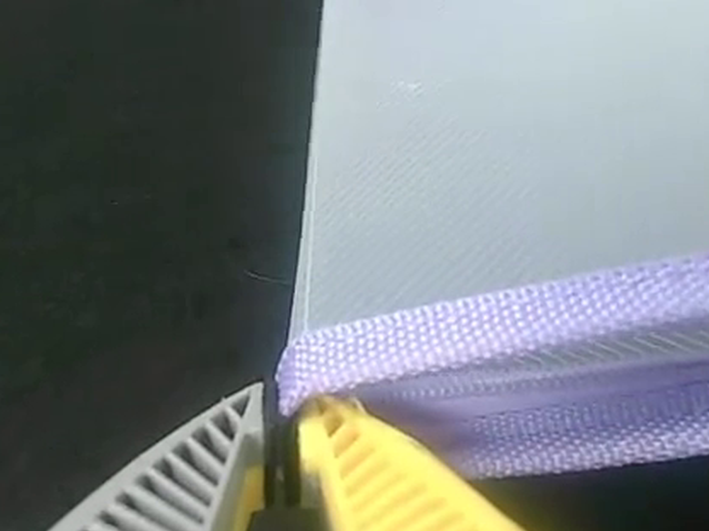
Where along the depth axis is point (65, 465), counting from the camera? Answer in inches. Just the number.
8.2
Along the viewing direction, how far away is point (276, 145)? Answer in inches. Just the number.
10.4
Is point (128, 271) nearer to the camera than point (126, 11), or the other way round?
point (128, 271)
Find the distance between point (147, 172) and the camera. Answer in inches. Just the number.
10.6
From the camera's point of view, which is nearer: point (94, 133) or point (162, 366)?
point (162, 366)
